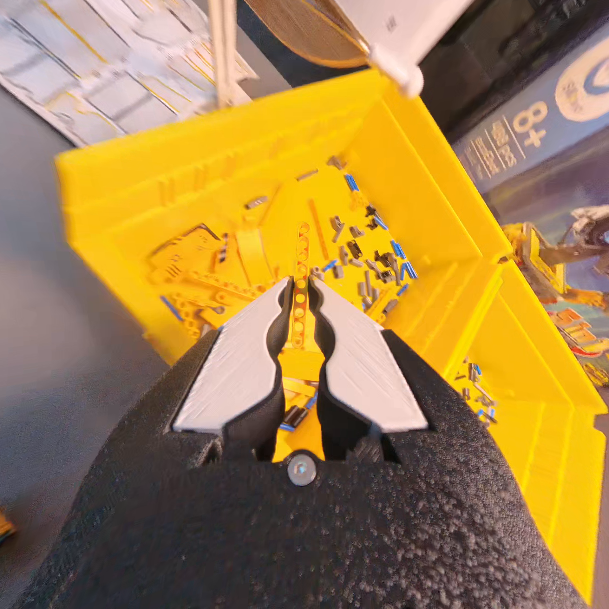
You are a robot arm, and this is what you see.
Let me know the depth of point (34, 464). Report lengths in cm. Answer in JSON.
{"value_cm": 14.8}
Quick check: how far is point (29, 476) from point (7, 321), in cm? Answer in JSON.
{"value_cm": 9.1}
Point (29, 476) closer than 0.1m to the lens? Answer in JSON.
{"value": false}
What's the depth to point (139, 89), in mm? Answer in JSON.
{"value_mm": 207}
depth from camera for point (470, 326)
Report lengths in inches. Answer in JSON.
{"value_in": 7.8}
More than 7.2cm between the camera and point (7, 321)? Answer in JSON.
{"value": true}
